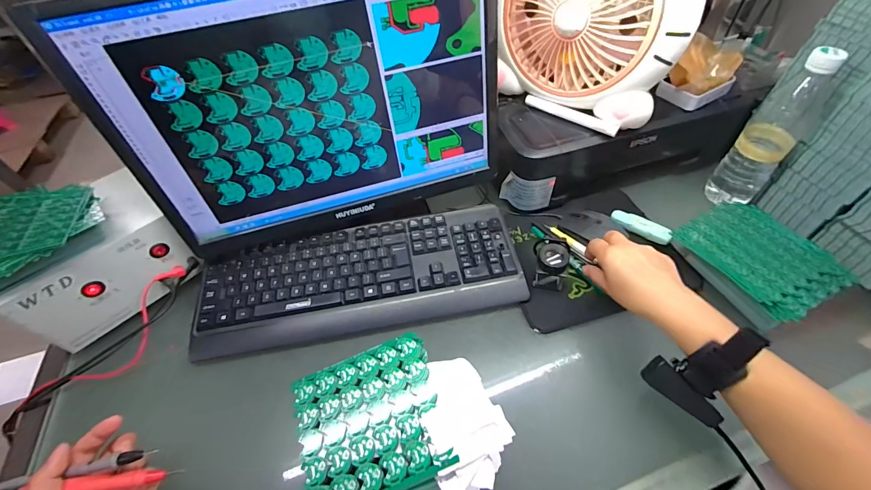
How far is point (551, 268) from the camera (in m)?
0.476
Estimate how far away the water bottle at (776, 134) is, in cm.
52.6
